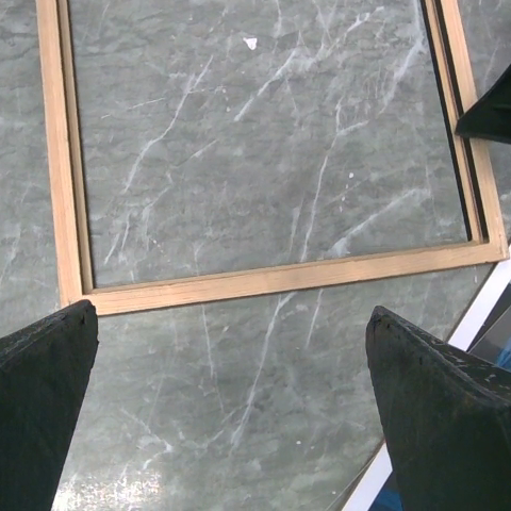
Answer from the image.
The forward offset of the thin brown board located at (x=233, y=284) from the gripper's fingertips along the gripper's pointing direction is 12.1 cm.
